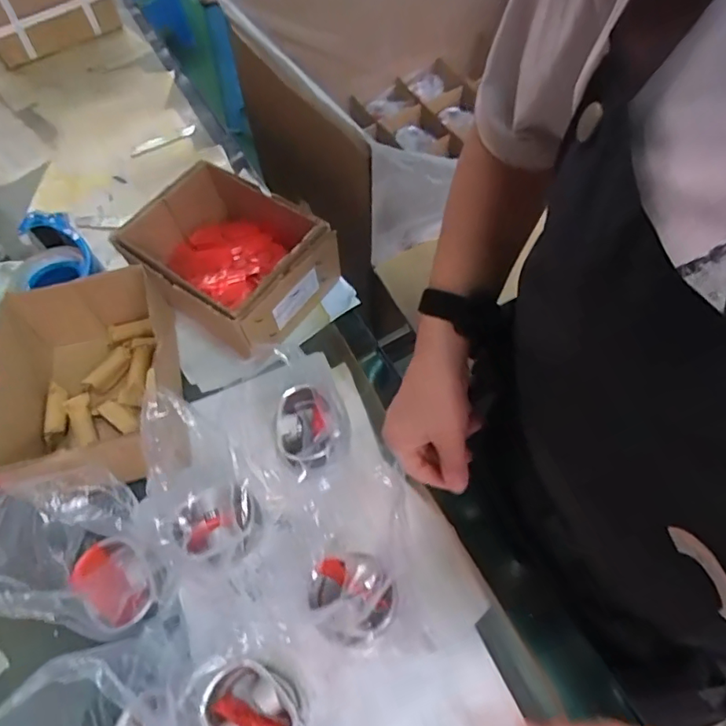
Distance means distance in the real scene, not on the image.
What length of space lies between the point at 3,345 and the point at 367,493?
0.390 meters

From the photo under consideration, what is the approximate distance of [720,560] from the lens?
21.6 cm

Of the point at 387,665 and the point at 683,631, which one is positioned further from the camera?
the point at 387,665

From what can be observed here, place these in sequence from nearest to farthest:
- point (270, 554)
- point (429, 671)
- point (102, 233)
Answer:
1. point (429, 671)
2. point (270, 554)
3. point (102, 233)

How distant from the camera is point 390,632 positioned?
44.0cm

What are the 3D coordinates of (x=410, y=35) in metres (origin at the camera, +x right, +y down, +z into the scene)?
(0.085, -0.585, 0.936)

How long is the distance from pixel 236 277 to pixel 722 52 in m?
0.516

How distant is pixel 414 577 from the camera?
0.459 meters

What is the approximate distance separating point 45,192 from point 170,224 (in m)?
0.320

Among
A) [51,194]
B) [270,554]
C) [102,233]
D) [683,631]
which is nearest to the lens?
[683,631]

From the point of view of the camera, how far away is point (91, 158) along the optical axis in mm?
785

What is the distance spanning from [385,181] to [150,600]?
19.50 inches

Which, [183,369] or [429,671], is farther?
[183,369]

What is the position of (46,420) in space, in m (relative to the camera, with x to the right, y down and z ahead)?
(-0.325, 0.059, 0.539)

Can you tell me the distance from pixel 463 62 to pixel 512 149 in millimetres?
842

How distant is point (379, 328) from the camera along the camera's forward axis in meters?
0.860

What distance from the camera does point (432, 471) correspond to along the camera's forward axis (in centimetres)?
45.3

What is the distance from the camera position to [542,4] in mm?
296

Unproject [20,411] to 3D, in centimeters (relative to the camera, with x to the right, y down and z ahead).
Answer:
(-34.2, 4.8, 52.3)

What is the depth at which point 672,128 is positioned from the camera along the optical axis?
18.2 cm

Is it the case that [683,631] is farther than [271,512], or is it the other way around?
[271,512]

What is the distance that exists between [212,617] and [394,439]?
22.1cm

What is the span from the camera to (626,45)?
188mm
